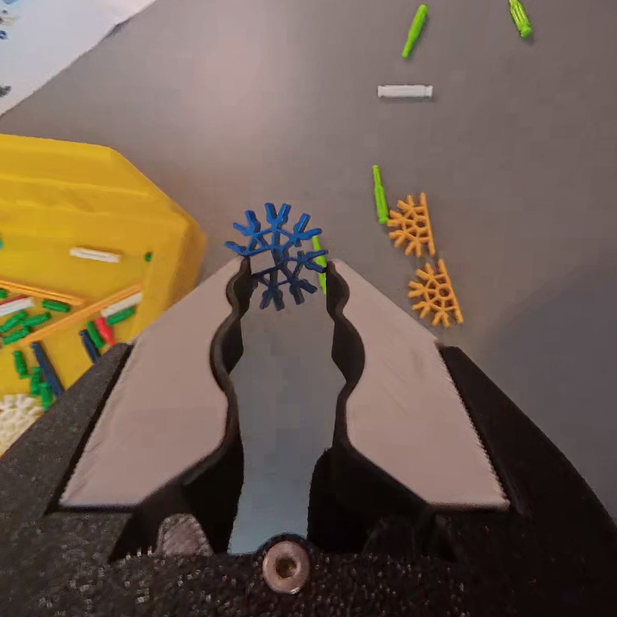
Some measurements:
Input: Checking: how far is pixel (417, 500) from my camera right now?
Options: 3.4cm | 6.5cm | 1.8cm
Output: 6.5cm
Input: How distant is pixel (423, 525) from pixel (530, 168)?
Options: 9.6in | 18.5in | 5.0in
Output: 9.6in
